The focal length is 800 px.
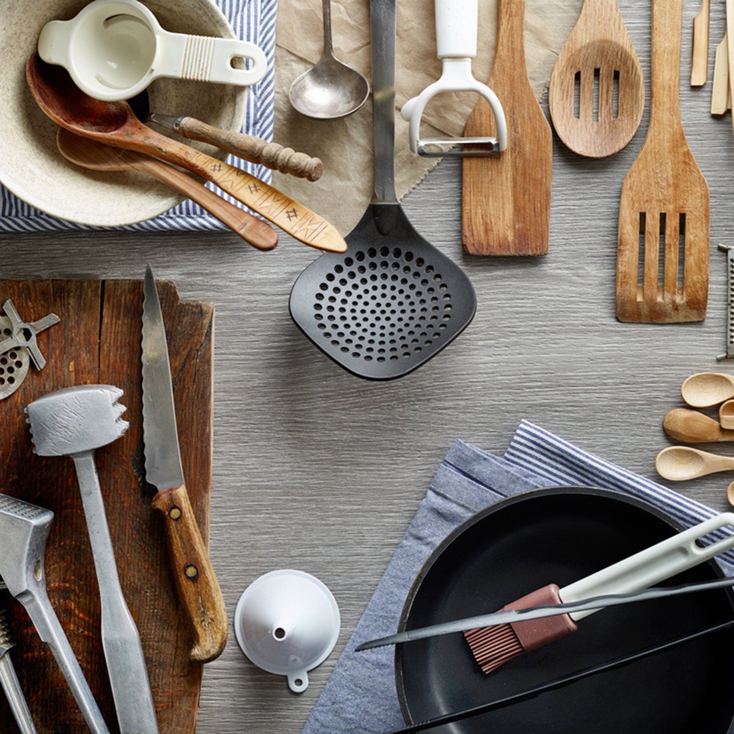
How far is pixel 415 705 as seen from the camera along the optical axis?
607 millimetres

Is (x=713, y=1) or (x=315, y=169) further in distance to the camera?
(x=713, y=1)

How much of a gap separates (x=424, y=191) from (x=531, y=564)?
0.31m

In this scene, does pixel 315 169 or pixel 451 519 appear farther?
pixel 451 519

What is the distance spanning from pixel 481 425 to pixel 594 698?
23 centimetres

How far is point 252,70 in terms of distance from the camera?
532mm

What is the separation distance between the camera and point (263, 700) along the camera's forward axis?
645 mm

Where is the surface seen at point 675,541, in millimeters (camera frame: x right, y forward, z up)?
(206, 538, -117)

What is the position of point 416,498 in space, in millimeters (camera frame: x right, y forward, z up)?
(41, 657, -108)

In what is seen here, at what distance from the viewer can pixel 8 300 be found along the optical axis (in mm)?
623

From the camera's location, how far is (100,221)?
0.55m

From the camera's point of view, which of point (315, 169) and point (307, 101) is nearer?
point (315, 169)

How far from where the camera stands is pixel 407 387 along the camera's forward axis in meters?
0.66

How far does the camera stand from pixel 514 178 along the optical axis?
2.10ft

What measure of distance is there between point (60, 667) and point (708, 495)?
51cm

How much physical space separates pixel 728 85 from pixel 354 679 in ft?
1.82

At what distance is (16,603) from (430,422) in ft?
1.14

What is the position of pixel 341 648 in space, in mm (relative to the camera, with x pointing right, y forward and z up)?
(-21, 645, -226)

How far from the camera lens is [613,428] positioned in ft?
2.15

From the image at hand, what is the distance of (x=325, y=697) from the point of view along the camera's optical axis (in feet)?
2.09

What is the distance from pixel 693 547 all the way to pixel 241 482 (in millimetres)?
345
